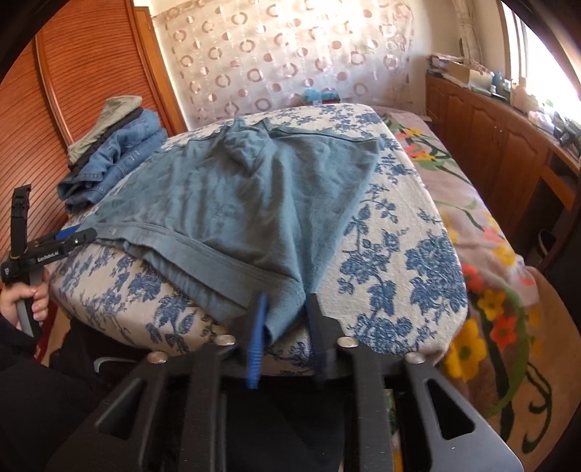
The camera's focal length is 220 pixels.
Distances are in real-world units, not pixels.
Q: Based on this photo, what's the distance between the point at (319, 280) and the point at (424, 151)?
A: About 91.5 cm.
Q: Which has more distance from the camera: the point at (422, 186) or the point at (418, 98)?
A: Probably the point at (418, 98).
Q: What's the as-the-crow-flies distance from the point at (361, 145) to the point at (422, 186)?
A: approx 9.7 cm
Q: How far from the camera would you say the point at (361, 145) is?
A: About 24.5 cm.
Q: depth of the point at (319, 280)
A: Close to 14.1 cm.
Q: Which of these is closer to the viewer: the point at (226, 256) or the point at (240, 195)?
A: It's the point at (226, 256).
